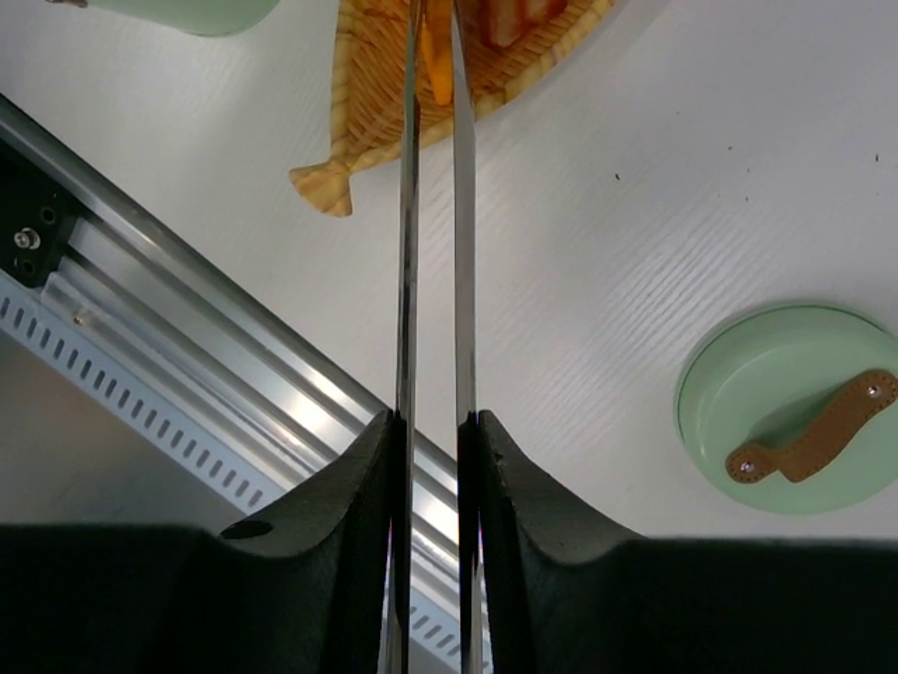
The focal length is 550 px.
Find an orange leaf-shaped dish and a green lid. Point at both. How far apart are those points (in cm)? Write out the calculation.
Orange leaf-shaped dish: at (369, 45), depth: about 23.2 cm
Green lid: at (768, 372), depth: about 25.3 cm
Offset in the image plane: about 22.9 cm
Depth offset = 25.3 - 23.2 = 2.1 cm
Straight-line distance = sqrt(offset in the image plane^2 + depth offset^2) = sqrt(22.9^2 + 2.1^2) = 23.0 cm
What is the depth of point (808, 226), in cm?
24.9
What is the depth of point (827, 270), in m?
0.253
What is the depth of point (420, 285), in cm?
29.8
